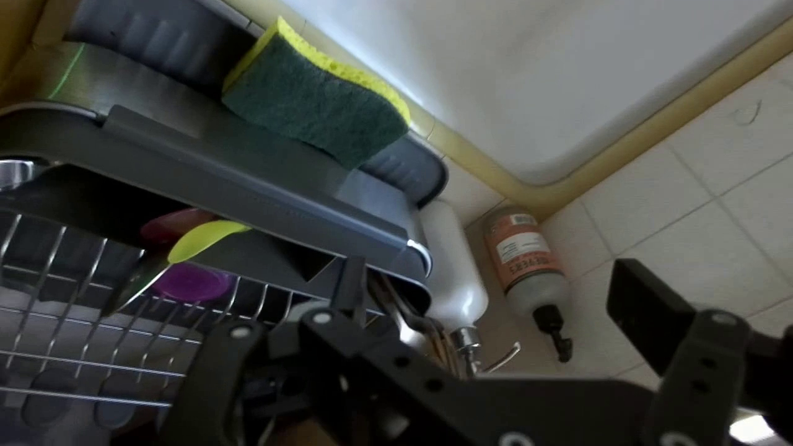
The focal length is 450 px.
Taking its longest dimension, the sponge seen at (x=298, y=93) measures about 11.5 cm.
